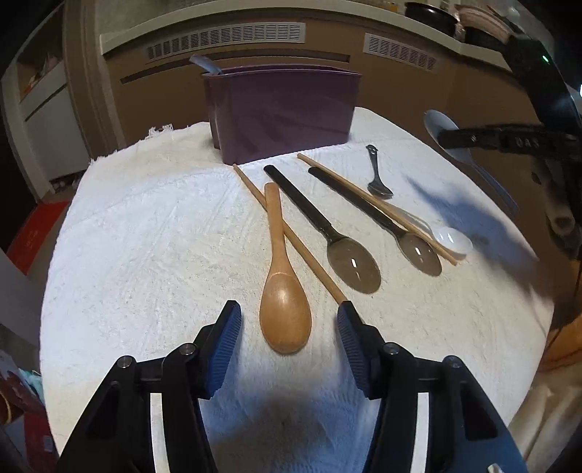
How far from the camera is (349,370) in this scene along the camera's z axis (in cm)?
11.2

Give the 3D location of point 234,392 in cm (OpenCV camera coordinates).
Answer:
(-3.0, 8.0, 10.2)

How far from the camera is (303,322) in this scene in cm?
12.1

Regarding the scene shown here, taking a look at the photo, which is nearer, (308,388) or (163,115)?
(308,388)

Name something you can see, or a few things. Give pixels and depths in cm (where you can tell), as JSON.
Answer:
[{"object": "clear spoon", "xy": [451, 238]}, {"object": "wooden spoon", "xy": [282, 291], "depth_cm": 13.0}, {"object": "small metal spoon", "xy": [378, 178], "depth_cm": 23.4}, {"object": "purple utensil caddy", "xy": [284, 113], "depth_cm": 21.2}]

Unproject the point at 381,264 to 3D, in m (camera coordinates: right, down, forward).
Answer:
(0.070, 0.013, 0.162)

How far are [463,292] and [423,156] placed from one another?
24.8cm

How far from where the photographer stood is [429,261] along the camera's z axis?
0.164m

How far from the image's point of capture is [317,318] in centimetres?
13.3

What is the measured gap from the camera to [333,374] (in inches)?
4.37

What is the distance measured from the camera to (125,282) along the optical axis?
0.455ft

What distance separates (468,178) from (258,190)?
345 millimetres

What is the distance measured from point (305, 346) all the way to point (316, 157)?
213mm

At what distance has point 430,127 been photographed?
167 mm

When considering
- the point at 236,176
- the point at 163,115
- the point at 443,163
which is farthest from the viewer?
the point at 163,115

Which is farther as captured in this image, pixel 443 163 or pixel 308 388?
pixel 443 163

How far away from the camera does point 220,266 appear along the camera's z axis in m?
0.154

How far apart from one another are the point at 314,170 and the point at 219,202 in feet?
0.347
